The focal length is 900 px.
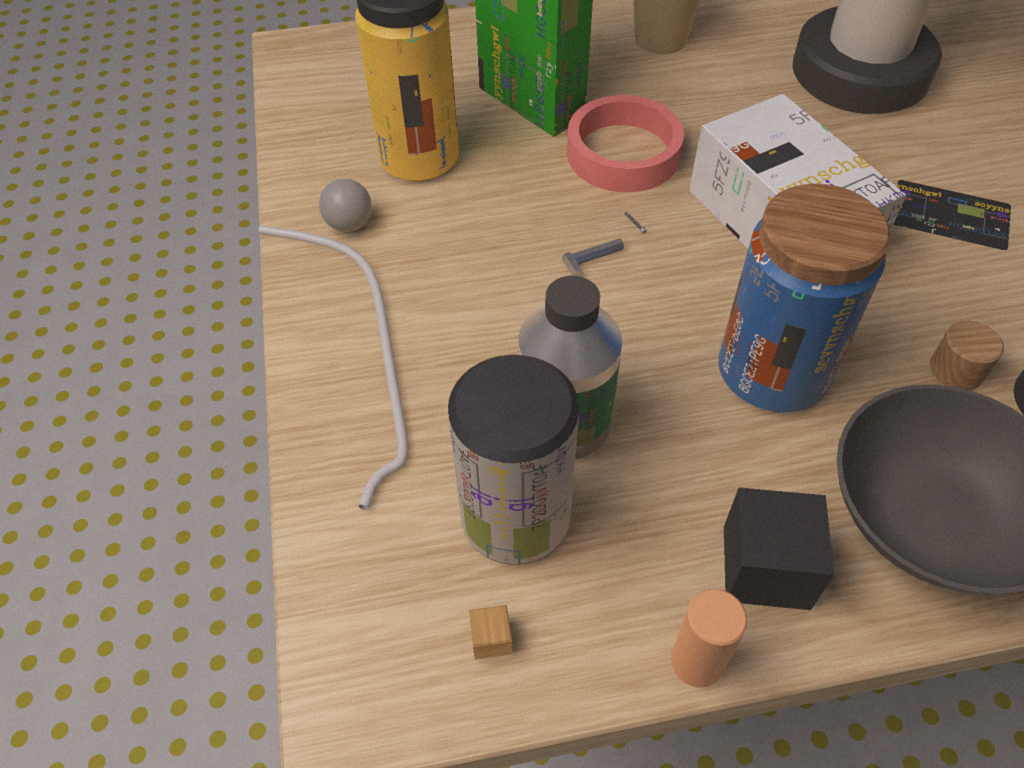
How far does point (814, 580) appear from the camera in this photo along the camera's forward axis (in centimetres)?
47.8

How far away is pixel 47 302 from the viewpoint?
1.48 meters

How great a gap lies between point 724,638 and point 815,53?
0.55 m

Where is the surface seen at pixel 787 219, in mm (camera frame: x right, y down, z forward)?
(154, -92, 501)

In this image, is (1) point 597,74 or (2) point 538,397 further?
(1) point 597,74

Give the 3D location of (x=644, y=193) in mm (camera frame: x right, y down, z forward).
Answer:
(106, -152, 716)

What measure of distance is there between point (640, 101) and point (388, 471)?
39.1cm

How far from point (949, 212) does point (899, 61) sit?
5.98 inches

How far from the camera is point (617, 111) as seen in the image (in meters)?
0.76

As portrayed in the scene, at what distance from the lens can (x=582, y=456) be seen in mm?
570

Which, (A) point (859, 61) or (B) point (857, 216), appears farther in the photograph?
(A) point (859, 61)

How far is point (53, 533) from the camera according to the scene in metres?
1.23

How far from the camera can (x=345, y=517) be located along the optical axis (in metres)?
0.55

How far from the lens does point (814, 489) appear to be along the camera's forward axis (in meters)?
0.56

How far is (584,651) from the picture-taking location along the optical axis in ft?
1.63

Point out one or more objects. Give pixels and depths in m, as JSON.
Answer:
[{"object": "card", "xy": [954, 215], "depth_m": 0.696}, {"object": "bottle", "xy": [578, 352], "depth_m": 0.497}]

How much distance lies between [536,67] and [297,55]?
251mm

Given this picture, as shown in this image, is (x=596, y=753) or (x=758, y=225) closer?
(x=758, y=225)
